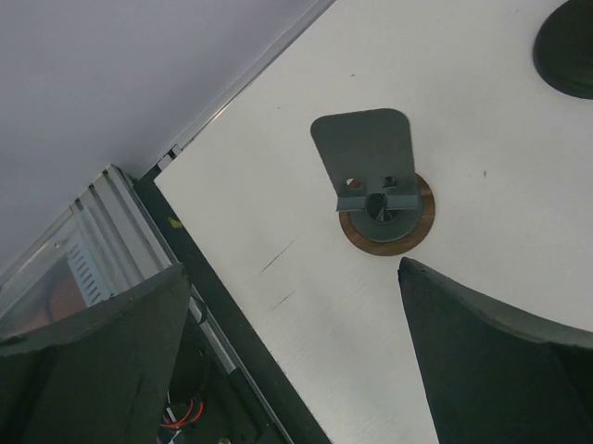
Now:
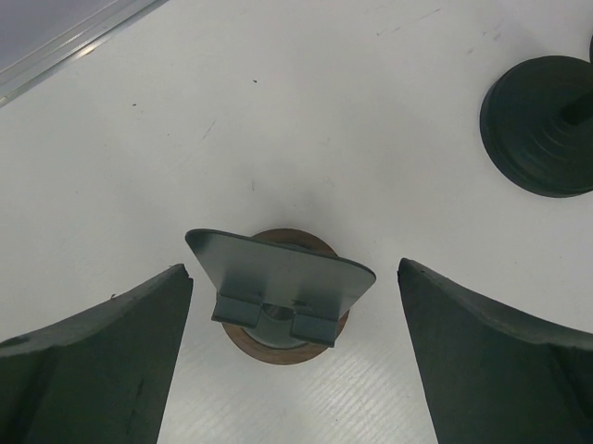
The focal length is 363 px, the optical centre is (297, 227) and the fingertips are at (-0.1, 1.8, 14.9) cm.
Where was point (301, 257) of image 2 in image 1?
[368, 122]
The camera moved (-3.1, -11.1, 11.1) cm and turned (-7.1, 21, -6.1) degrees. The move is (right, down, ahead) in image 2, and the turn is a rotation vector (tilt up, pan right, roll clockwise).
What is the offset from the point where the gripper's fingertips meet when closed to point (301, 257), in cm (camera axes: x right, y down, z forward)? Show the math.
Match in image 1: (368, 122)
Lens distortion: small
Without the rotation = (368, 122) rotated by (7.1, -21, 6.1) degrees = (247, 73)
Parallax in y = 73 − 257 = -184 px
Pixels from centre = 73 − 227 = -154 px
Depth = (focal length × move down − pixels from centre × move ahead) ÷ parallax = (363 × (-11.1) − (-154) × 11.1) ÷ (-184) = (-4029.3 − (-1709.4)) ÷ (-184) = -2319.9 ÷ (-184) = 12.6 cm
Right of the camera = (x − centre x) × depth ÷ focal length = (301 − 297) × 12.6 ÷ 363 = 0.1 cm
Down from the camera = (y − centre y) × depth ÷ focal length = (257 − 227) × 12.6 ÷ 363 = 1.0 cm
Offset = (right, down, depth) − fingertips = (0.1, 1.0, 12.6) − (-0.1, 1.8, 14.9) = (0.2, -0.8, -2.3) cm
Between the fingers? no
